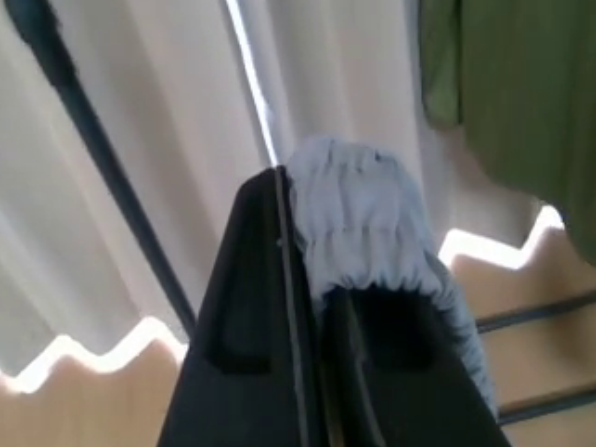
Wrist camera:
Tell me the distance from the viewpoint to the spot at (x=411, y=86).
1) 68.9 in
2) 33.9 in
2) 33.9 in
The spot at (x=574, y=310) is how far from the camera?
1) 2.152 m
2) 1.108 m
2) 1.108 m
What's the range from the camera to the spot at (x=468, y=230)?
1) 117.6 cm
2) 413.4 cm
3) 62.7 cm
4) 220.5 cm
1) 117.6 cm
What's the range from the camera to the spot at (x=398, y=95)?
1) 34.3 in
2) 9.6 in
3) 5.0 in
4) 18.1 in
1) 34.3 in
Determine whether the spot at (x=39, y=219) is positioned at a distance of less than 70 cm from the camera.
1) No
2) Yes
1) No
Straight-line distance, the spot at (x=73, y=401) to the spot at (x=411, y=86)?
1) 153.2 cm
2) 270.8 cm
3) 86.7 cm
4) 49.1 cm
3) 86.7 cm
